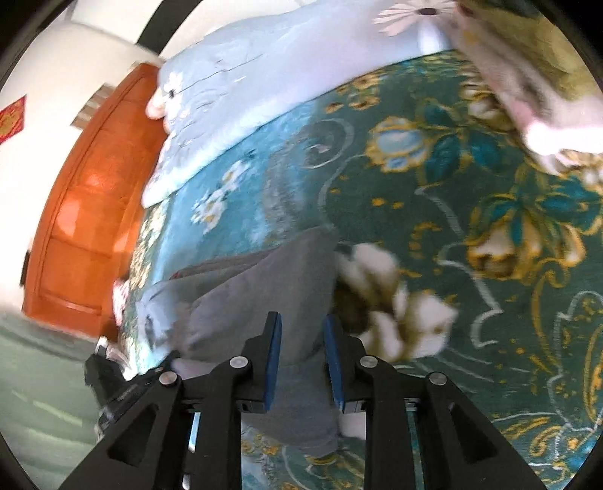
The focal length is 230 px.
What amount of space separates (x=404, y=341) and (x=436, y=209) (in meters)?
0.106

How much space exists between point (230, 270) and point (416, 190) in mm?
241

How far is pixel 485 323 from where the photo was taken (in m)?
0.112

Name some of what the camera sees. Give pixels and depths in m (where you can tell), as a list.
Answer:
- pale blue pillow (263, 75): 0.420 m
- orange wooden headboard (87, 210)
- grey sweatshirt (256, 294)

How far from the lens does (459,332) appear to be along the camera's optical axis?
124mm

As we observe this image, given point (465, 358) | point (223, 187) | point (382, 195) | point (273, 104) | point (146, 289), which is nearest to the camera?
point (465, 358)

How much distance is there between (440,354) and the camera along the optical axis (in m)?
0.129

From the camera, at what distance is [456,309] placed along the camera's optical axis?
13.0cm

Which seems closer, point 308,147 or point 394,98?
point 394,98

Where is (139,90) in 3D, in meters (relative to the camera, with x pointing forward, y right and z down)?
(0.898, -1.032, -1.068)

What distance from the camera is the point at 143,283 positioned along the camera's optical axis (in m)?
0.687

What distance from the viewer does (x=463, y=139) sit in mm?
151

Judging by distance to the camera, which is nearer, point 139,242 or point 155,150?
point 139,242

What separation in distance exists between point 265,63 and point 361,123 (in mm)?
483

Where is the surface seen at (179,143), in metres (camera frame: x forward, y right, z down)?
(0.667, -0.431, -0.404)

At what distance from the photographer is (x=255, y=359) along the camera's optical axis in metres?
0.083

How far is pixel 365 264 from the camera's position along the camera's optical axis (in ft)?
0.620

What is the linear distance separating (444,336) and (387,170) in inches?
6.13
